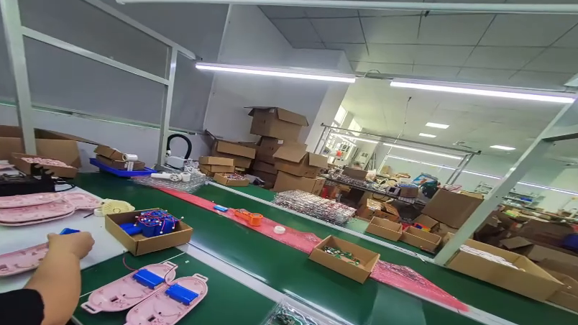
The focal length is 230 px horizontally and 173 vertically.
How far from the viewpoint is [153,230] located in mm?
664

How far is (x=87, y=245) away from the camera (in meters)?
0.452

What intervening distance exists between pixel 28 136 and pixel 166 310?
1352 mm

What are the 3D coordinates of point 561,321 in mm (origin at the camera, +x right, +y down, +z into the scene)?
(1396, 1063, 1028)

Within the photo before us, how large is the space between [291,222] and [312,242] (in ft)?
1.943

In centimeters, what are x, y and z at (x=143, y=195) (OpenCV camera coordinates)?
(-97.9, 28.8, 144.2)

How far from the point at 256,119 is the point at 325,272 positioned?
2904mm

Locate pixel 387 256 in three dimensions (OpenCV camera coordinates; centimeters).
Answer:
(56.1, 69.7, 118.8)

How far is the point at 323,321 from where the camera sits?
1.456ft

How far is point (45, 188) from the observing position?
81.9cm

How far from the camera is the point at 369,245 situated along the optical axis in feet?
4.011

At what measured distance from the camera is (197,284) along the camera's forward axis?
1.551 feet

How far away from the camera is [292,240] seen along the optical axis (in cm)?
87.0

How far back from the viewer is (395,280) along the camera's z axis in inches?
29.32

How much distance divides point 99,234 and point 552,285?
5.947 feet

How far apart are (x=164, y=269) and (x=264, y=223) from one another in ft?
1.668

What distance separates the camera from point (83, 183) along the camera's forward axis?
1356 millimetres

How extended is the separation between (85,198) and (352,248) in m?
1.118
